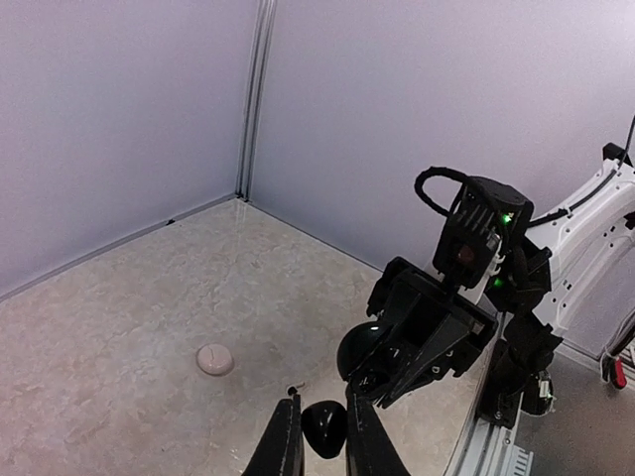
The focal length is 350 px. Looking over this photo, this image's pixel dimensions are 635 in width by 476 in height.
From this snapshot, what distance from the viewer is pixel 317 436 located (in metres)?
0.08

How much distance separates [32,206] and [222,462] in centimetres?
52.6

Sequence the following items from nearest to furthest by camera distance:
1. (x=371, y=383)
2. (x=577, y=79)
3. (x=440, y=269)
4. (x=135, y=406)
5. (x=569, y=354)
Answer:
(x=371, y=383) → (x=440, y=269) → (x=135, y=406) → (x=577, y=79) → (x=569, y=354)

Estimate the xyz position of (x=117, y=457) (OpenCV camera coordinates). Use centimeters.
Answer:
(-23.7, 25.9, 30.9)

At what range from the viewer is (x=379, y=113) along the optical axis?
70.1cm

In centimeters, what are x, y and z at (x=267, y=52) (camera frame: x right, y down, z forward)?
(-12.7, -46.4, 78.2)

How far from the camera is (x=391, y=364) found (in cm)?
20.0

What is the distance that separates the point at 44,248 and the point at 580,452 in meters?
1.02

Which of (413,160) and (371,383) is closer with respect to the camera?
(371,383)

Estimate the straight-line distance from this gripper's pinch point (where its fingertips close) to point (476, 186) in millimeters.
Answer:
173

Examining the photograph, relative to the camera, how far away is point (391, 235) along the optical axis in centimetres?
78.9

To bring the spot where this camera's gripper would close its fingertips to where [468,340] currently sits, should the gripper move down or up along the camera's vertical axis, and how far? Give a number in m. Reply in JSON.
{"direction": "down", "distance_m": 0.028}

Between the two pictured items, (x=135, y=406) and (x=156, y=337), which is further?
(x=156, y=337)

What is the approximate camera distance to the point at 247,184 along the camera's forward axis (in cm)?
97.2

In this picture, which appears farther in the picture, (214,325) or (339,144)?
(339,144)

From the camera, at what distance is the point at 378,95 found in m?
0.69

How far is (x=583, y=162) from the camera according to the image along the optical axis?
1.656 feet

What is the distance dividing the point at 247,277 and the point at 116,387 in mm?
320

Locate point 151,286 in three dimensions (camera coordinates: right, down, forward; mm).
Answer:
(-298, 85, 573)

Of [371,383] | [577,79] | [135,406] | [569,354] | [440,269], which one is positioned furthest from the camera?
[569,354]

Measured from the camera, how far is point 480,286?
0.24 metres

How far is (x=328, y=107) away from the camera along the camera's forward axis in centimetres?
75.8

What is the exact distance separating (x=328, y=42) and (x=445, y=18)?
266 mm

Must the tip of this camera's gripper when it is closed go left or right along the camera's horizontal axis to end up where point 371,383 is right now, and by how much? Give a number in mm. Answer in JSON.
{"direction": "right", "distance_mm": 30}

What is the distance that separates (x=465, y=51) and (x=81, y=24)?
68.6 centimetres

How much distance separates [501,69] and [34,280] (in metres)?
0.96

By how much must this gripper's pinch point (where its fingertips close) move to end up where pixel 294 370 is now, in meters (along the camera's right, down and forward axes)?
(-0.037, 0.142, 0.393)
